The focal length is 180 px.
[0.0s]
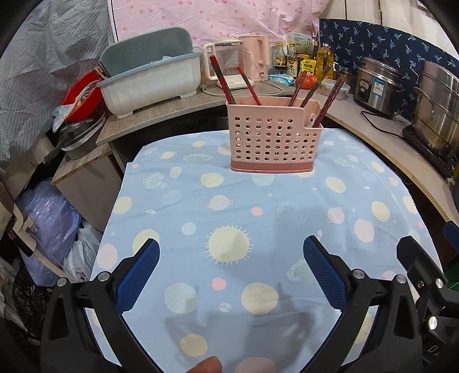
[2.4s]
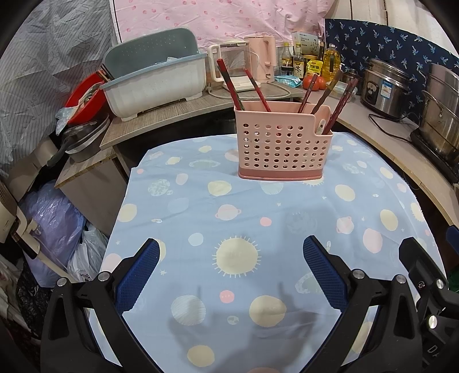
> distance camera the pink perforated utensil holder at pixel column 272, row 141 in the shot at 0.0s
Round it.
32 cm
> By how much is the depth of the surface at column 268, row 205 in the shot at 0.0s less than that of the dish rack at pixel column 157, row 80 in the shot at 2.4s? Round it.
18 cm
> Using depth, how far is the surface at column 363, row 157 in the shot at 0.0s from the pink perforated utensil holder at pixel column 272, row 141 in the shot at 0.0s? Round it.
31 cm
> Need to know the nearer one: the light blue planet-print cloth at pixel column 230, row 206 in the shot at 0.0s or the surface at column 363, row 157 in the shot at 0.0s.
the light blue planet-print cloth at pixel column 230, row 206 in the shot at 0.0s
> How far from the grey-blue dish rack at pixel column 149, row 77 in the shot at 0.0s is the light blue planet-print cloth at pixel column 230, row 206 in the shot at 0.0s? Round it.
53 cm
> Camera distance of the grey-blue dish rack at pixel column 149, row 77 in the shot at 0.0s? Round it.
48 cm
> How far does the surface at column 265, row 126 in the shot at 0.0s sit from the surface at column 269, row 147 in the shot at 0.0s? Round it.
5 cm
